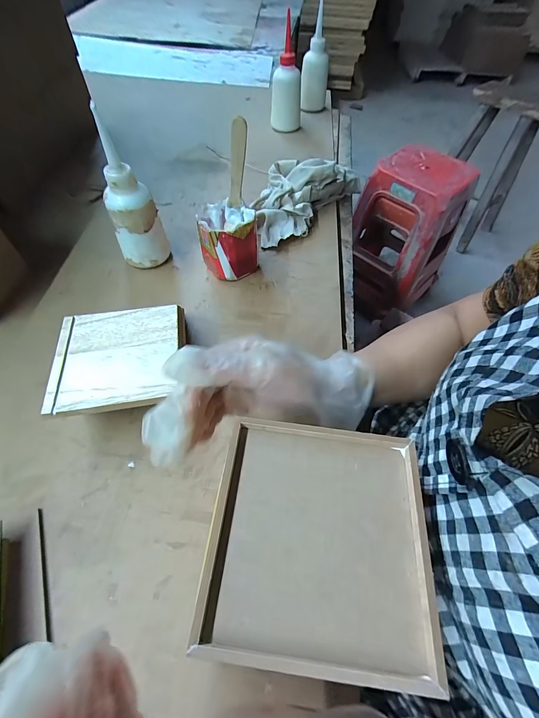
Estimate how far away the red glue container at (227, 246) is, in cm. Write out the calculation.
Edges: (225, 200), (225, 281)
Physical size: about 10.5 cm
Size in pixels = 281 - 200 = 81 px
Focal length: about 310 px
Distance = focal length * physical size / size in pixels = 310 * 10.5 / 81 = 40.2 cm
